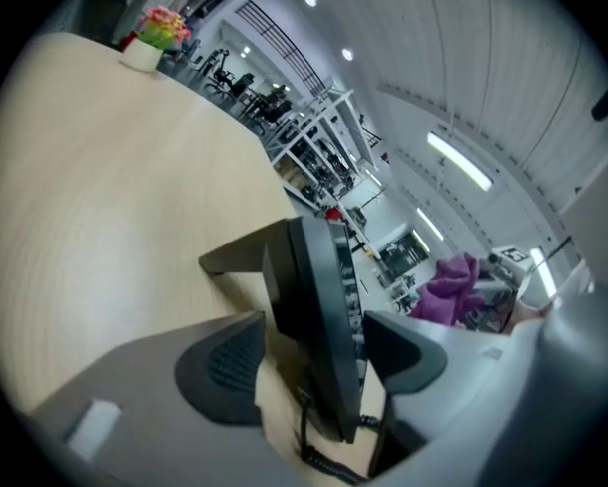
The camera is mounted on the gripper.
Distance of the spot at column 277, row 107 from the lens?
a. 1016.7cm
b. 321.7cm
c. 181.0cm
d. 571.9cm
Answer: b. 321.7cm
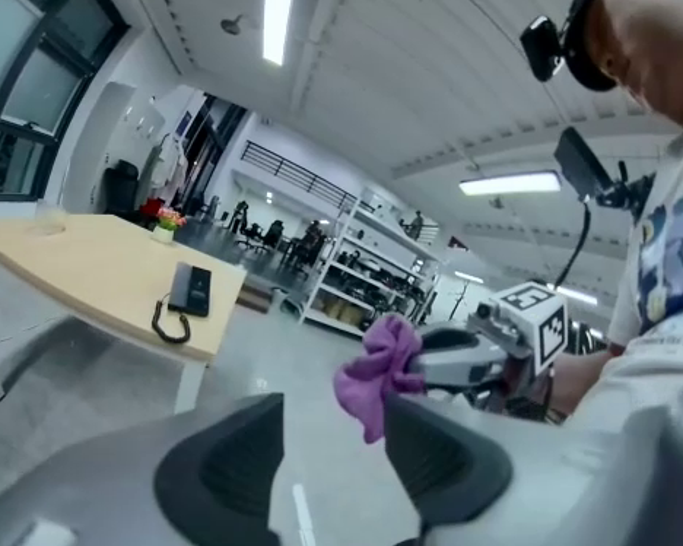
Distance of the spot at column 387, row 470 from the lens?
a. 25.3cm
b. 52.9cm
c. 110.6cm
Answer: c. 110.6cm
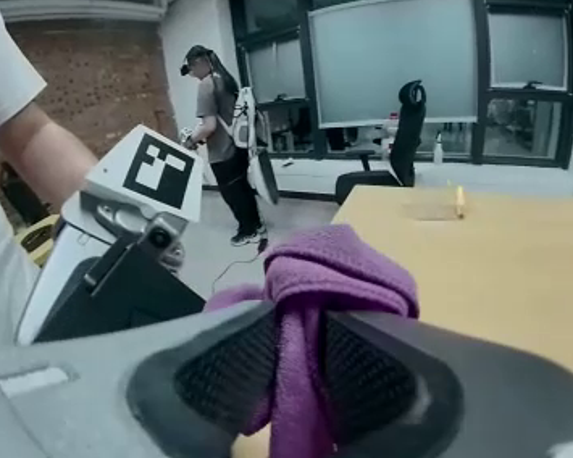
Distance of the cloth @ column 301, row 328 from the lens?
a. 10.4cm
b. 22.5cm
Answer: a. 10.4cm
